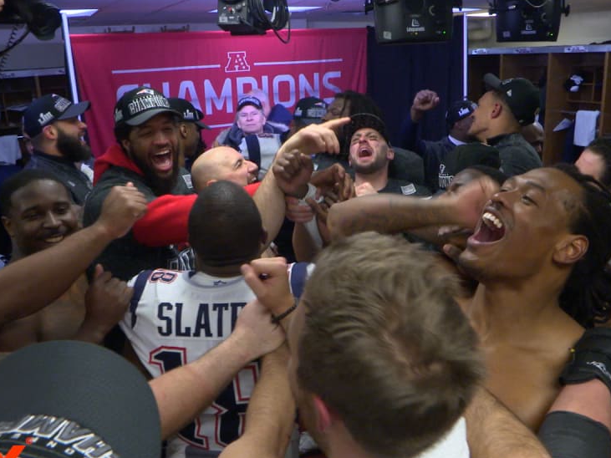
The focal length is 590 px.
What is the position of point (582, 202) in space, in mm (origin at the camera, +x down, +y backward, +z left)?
(-70, -1586, -733)

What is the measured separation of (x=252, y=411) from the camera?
4.13ft

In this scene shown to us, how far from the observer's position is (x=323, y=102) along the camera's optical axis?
205 inches

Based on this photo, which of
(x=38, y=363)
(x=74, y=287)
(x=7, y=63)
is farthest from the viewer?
(x=7, y=63)

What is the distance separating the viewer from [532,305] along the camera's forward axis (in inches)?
60.6

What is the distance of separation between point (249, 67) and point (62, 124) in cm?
355

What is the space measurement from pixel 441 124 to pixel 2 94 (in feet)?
21.6

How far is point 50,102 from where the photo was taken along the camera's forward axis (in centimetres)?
384

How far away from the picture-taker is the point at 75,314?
191 centimetres

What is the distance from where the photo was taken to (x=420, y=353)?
776 mm

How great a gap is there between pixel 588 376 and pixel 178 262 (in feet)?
4.86

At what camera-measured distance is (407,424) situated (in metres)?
0.75

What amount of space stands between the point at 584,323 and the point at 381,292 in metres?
1.02

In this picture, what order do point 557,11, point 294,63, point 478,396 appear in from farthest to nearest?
point 294,63, point 557,11, point 478,396

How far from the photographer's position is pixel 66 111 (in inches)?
147

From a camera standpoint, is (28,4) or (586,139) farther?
(586,139)

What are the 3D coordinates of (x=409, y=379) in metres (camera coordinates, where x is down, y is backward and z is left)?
(0.19, -0.76, -0.13)

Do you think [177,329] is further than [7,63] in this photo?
No

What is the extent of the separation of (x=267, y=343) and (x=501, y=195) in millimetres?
772

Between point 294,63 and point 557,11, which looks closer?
point 557,11

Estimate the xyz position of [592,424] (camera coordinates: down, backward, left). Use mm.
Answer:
(385, -1176, -565)

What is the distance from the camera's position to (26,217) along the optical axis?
2100 millimetres

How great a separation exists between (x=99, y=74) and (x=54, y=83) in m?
3.99
